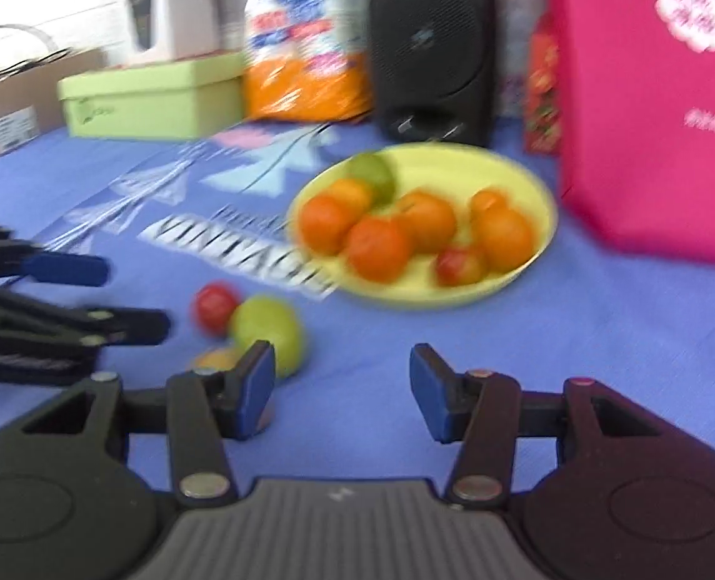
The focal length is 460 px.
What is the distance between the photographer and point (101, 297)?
0.279 metres

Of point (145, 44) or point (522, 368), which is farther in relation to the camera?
point (145, 44)

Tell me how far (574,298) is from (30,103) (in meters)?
0.773

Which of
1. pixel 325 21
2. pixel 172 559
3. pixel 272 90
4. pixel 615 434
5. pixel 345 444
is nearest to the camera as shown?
pixel 172 559

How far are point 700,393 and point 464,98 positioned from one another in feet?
1.004

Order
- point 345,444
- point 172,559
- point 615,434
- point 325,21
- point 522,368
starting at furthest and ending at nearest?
1. point 325,21
2. point 522,368
3. point 345,444
4. point 615,434
5. point 172,559

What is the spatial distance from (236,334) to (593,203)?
0.728 ft

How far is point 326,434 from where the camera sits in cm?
19.9

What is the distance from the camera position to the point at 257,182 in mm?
397

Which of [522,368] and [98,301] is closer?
[522,368]

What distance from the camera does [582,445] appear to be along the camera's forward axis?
6.7cm

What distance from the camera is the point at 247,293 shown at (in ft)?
0.927

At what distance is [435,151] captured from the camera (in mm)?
372

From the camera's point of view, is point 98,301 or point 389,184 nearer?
point 98,301

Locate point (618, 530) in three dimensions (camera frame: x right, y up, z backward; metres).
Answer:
(0.033, -0.032, -0.047)

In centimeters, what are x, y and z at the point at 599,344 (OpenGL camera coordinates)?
(12.9, -3.2, -22.4)

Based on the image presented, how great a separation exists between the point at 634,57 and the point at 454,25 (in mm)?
162

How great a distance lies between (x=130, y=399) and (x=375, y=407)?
14.0 centimetres

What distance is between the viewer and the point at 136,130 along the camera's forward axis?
0.508 m

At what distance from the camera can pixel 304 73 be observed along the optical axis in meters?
0.460

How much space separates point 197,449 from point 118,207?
373 millimetres

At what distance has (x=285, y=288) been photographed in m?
0.285

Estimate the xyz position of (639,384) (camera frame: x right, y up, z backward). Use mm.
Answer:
(141, -51, -200)
